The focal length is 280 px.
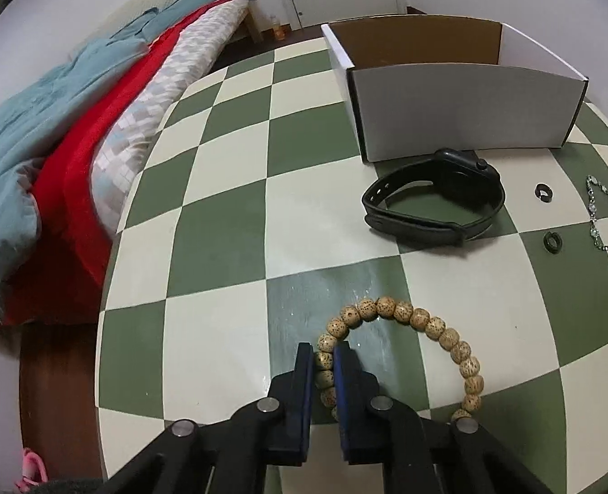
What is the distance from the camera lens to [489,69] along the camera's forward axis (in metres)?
0.108

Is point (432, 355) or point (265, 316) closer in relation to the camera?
point (432, 355)

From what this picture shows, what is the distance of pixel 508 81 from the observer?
111 millimetres

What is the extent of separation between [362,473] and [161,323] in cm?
15.1

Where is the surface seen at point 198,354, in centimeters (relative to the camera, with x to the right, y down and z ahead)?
(-6.3, 6.1, 14.6)

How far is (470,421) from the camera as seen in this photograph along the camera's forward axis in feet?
0.188

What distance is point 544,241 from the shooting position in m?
0.119

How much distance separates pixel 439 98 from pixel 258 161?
0.459 ft

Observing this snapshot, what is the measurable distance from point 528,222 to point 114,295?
30.8 cm

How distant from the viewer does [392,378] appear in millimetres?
113

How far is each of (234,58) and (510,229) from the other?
2184 mm

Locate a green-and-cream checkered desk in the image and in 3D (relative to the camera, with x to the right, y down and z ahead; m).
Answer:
[224, 224], at (-0.055, -0.016, 0.188)

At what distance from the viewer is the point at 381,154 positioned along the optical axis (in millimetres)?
173

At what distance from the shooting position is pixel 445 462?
5.4cm

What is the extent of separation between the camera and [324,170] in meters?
0.187

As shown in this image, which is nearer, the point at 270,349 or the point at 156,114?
the point at 270,349

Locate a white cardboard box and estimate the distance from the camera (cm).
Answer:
(464, 107), 13.4 cm

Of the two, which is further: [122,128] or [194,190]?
[122,128]

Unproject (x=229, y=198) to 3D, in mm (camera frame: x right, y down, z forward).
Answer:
(-55, -36, 200)

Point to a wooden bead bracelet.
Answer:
(409, 317)
